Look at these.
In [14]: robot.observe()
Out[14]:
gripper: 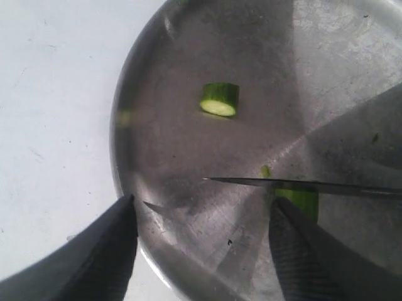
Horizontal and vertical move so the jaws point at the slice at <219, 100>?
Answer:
right by 1.0 cm, up by 3.1 cm
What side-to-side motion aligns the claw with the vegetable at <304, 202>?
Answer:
right by 5.6 cm
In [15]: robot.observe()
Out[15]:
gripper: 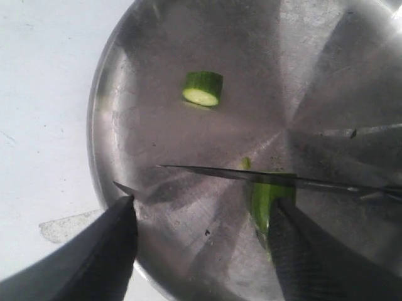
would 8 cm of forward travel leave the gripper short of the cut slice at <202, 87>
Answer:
nope
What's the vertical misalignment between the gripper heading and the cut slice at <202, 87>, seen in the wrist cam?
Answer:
up by 3.8 cm
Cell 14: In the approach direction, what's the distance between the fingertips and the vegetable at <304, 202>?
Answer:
about 4.6 cm
